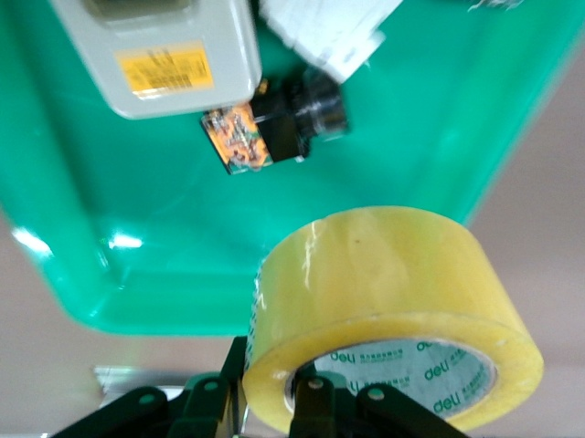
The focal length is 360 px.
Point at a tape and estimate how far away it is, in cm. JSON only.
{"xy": [377, 294], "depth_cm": 10.6}
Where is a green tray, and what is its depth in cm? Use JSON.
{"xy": [149, 242], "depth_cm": 25.4}
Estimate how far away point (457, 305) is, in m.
0.103
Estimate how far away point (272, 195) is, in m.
0.229
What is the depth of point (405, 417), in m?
0.098
